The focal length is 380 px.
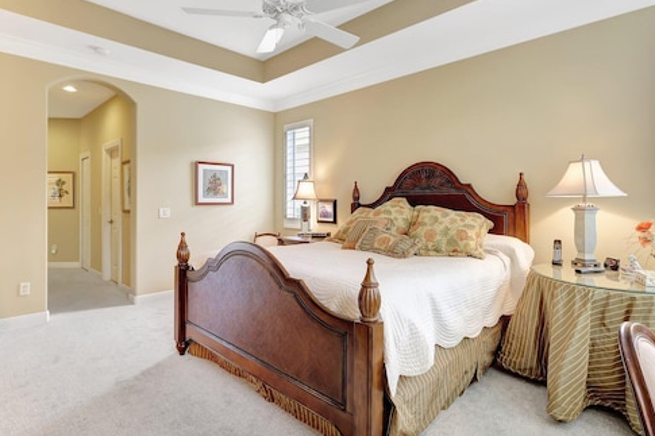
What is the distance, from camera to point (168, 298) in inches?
187

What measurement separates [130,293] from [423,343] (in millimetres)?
4088

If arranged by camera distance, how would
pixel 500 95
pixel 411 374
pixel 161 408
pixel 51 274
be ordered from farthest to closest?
1. pixel 51 274
2. pixel 500 95
3. pixel 161 408
4. pixel 411 374

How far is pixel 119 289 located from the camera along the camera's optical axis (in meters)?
5.31

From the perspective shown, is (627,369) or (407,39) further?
(407,39)

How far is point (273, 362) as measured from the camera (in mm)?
2249

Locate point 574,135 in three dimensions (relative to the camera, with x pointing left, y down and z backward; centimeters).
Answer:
(-194, -65, -290)

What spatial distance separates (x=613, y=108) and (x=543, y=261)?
1276mm

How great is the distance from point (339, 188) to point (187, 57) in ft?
7.46

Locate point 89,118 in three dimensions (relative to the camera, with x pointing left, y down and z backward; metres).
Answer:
(4.04, -1.71, -6.58)

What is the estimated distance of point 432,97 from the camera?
3797mm

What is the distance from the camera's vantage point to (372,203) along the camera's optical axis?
4.32m

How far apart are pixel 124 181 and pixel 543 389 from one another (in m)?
5.07

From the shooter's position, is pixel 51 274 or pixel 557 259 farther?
pixel 51 274

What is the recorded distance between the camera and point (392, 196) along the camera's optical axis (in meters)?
4.05

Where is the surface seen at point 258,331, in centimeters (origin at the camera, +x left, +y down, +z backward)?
(42, 69, -235)

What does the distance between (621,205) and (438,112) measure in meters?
1.77

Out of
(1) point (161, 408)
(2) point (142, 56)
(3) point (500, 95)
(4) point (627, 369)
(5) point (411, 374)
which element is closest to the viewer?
(4) point (627, 369)

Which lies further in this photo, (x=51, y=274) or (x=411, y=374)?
(x=51, y=274)

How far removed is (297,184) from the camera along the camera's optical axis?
4990 mm

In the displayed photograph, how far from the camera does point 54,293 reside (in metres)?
5.17

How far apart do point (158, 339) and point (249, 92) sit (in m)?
3.31

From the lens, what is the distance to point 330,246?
3542mm
